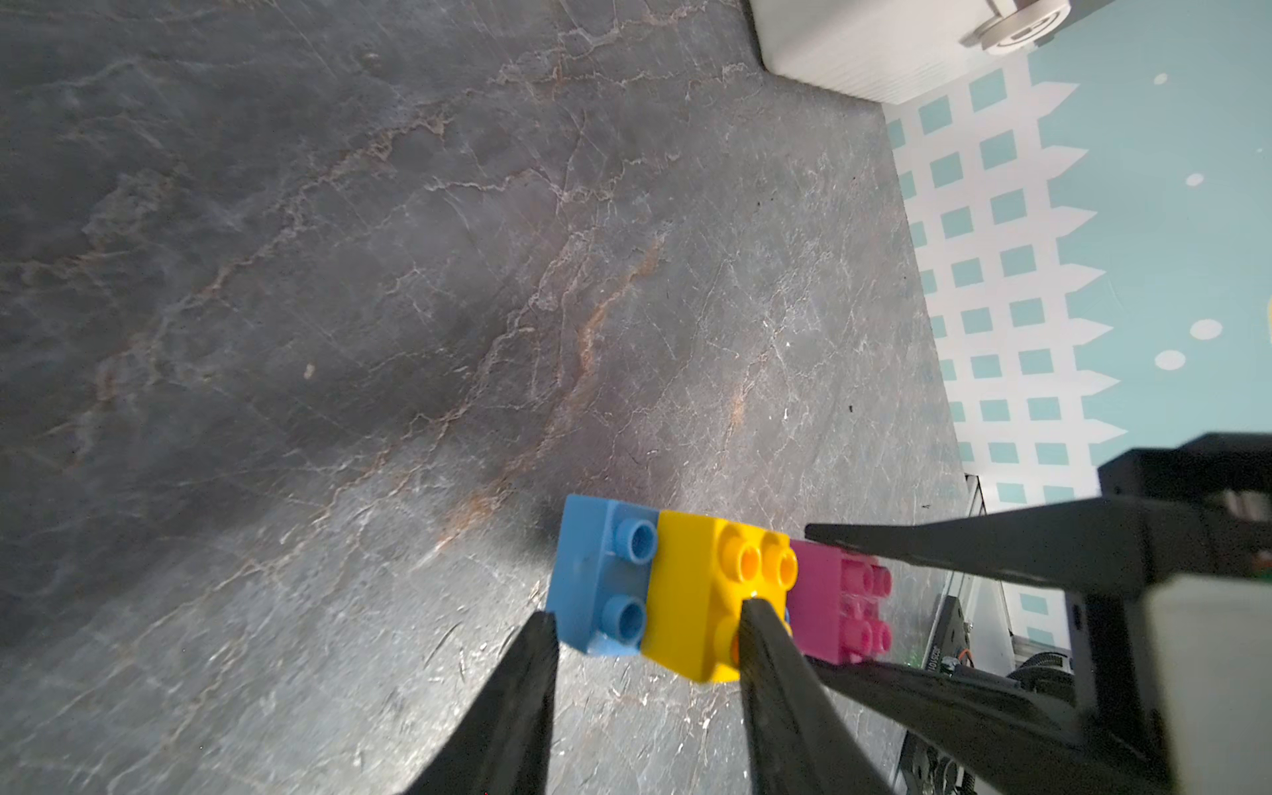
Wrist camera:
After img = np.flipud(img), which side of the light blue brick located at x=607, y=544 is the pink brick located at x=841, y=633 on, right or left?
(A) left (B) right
(B)
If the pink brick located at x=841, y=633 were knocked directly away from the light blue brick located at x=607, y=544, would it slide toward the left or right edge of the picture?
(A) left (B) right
(B)
